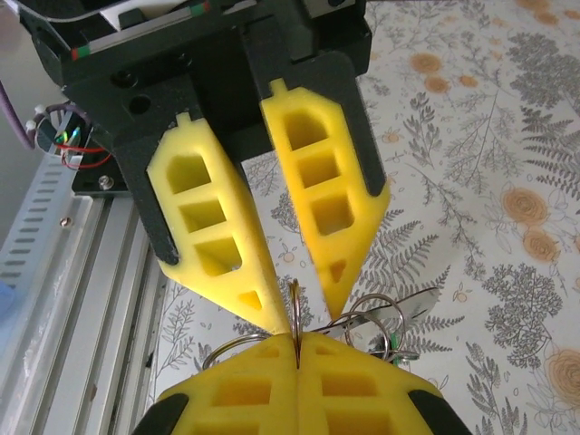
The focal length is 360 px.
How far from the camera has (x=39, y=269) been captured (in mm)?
302

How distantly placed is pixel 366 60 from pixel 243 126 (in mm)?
52

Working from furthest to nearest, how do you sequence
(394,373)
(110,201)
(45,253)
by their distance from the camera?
(110,201), (45,253), (394,373)

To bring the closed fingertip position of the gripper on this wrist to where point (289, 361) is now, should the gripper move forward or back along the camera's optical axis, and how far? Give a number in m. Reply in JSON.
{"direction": "back", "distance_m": 0.019}

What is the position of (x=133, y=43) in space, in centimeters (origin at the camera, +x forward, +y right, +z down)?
(9.1, -4.1, -4.5)

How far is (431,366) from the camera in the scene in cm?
25.7

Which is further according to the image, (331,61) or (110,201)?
(110,201)

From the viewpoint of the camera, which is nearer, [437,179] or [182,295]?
[182,295]

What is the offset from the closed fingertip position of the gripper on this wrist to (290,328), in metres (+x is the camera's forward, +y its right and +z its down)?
(0.005, -0.002, -0.005)

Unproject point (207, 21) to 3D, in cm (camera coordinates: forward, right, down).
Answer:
(9.3, -2.3, -5.2)

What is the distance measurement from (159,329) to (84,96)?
8.67 inches

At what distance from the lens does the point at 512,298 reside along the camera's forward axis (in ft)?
0.922

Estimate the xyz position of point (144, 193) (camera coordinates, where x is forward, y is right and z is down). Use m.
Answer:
(0.095, -0.040, -0.006)

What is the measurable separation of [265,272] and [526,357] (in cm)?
25.7

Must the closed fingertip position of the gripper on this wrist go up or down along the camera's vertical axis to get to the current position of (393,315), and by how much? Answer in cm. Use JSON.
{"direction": "down", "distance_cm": 4.0}

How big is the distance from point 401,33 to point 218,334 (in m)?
0.436

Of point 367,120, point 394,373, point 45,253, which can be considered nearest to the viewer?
point 394,373

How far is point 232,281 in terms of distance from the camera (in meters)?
0.095

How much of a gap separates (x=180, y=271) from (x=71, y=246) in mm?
274

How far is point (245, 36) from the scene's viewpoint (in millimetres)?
96

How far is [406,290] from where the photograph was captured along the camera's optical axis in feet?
0.940

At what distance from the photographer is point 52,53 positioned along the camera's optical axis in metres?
0.092

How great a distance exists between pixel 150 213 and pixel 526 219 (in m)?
0.335

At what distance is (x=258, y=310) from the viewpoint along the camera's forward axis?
0.095 metres

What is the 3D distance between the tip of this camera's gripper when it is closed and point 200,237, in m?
0.040

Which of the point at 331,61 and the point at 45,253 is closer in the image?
the point at 331,61

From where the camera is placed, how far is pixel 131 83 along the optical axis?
0.100 metres
